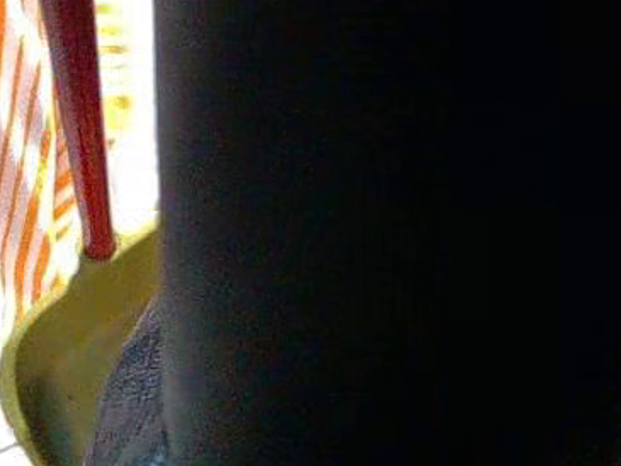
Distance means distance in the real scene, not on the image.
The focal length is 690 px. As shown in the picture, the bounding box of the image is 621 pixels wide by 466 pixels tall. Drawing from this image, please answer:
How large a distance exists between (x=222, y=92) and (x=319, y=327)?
0.077ft

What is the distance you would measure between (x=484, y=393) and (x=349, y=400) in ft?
0.040

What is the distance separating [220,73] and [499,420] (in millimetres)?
41

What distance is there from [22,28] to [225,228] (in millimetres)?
812

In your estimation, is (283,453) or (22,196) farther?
(22,196)

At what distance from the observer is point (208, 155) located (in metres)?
0.066

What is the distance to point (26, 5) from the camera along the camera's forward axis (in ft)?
2.514

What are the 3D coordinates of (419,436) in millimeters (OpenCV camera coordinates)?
(10, 19, 69)

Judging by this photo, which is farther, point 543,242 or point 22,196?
point 22,196

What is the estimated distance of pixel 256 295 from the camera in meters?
0.067

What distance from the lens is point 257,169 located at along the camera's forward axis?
0.062m

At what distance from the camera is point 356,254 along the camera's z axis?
0.062 m

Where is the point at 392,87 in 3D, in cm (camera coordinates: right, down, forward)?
(0.6, -1.2, 5.5)

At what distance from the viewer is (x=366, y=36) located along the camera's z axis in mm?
54

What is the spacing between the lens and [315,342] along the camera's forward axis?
6.7 cm

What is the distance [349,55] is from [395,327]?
2.5 cm

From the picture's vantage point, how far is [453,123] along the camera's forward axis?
56 millimetres

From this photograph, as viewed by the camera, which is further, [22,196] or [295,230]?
[22,196]

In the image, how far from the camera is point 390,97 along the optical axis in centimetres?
5.6

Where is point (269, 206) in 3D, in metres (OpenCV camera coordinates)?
(-0.004, -0.002, 0.063)
